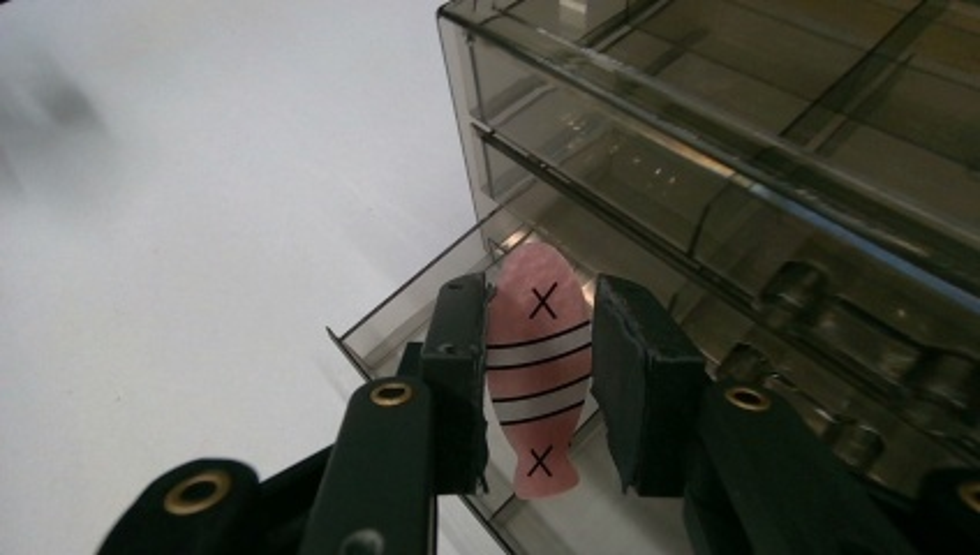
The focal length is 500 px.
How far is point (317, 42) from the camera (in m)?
0.32
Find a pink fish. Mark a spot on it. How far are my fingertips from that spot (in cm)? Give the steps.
Where the fingertips would meet: at (528, 306), depth ≈ 11.2 cm
Pink fish: at (539, 327), depth ≈ 9.7 cm
Ahead = object depth - fingertip depth = 9.7 - 11.2 = -1.5 cm
Right of the fingertips ≈ 0.1 cm
Down from the fingertips ≈ 0.3 cm
Distance = sqrt(ahead^2 + right^2 + down^2) = sqrt((-1.5)^2 + 0.1^2 + 0.3^2) = 1.5 cm
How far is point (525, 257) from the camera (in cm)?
9.9
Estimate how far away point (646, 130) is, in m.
0.10
